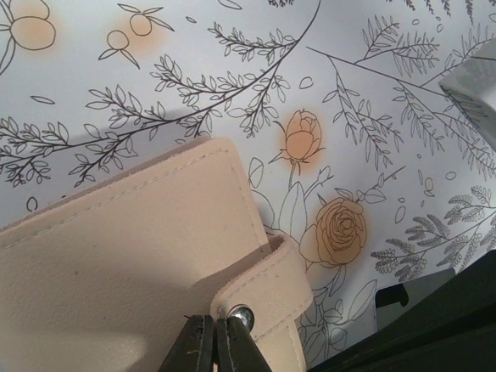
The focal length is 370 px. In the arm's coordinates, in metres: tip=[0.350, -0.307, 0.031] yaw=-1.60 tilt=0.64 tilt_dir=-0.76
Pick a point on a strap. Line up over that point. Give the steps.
Strap: at (273, 281)
Going straight down, the gripper lands at: (184, 314)
Gap right in the image ~ 0.020 m
Gap up in the image ~ 0.013 m
Image right, in the arm's axes = (cos(yaw), sin(yaw)) = (cos(-1.60), sin(-1.60)) = (-0.029, -1.000)
Image up, in the arm's axes = (-sin(yaw), cos(yaw)) = (1.000, -0.029)
Move = gap right * image right + gap up * image up = 0.020 * (-0.029, -1.000) + 0.013 * (1.000, -0.029) = (0.012, -0.020) m
Goal = tip + move = (0.350, -0.307) + (0.012, -0.020) = (0.362, -0.327) m
Length of the move = sqrt(0.012**2 + (-0.020)**2) = 0.023 m
Lined up before moving (within 0.02 m)? 0.023 >= 0.02, so no
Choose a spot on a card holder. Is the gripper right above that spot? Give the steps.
Card holder: at (120, 256)
Going straight down, the gripper lands at: (184, 314)
Gap right in the image ~ -0.024 m
Gap up in the image ~ 0.022 m
Image right, in the arm's axes = (cos(yaw), sin(yaw)) = (cos(-1.60), sin(-1.60)) = (-0.029, -1.000)
Image up, in the arm's axes = (-sin(yaw), cos(yaw)) = (1.000, -0.029)
Move = gap right * image right + gap up * image up = -0.024 * (-0.029, -1.000) + 0.022 * (1.000, -0.029) = (0.023, 0.023) m
Goal = tip + move = (0.350, -0.307) + (0.023, 0.023) = (0.373, -0.284) m
Length of the move = sqrt(0.023**2 + 0.023**2) = 0.033 m
Lined up (within 0.02 m)? 0.033 >= 0.02, so no
